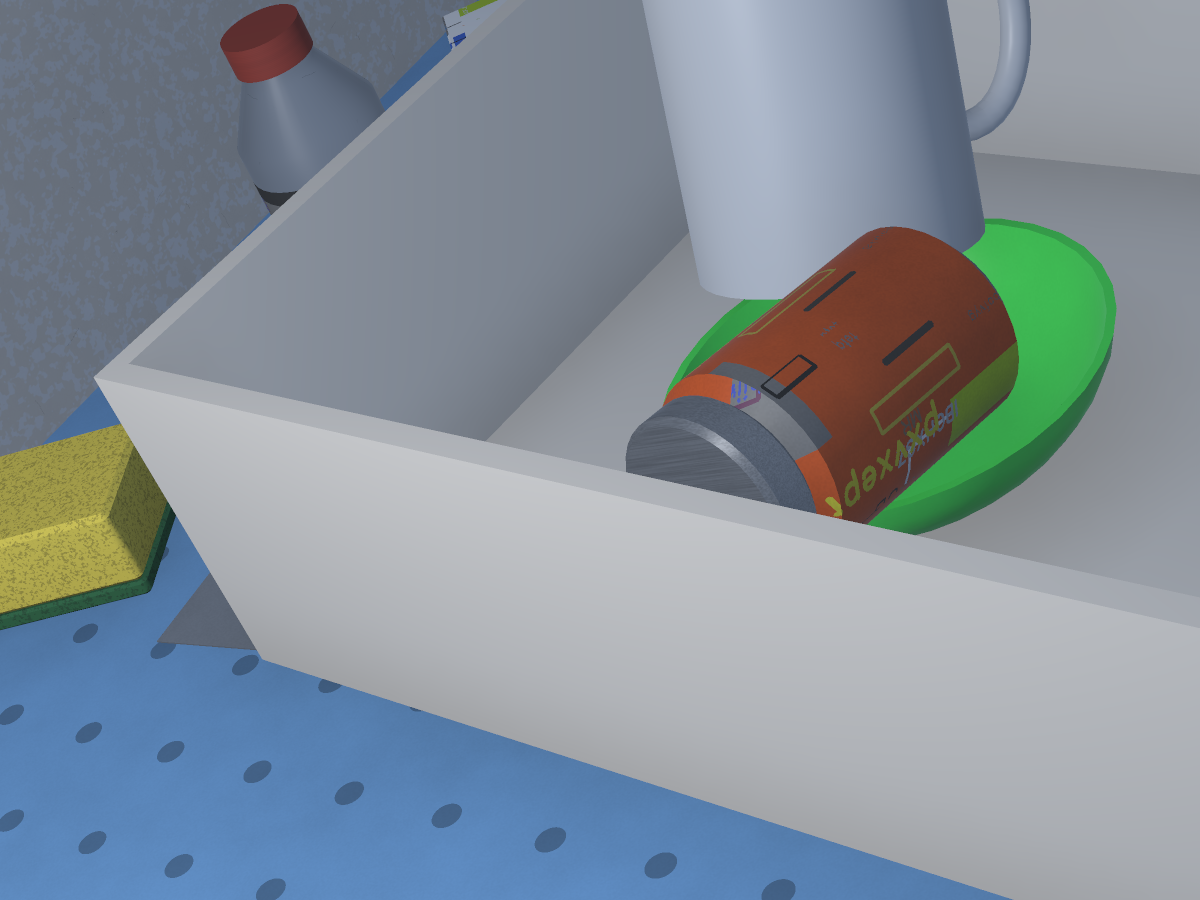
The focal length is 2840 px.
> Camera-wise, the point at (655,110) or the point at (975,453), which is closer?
the point at (975,453)
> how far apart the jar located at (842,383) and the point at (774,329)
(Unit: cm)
2.7 cm
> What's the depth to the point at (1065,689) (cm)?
64.2 cm
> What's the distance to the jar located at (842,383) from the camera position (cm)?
76.1 cm
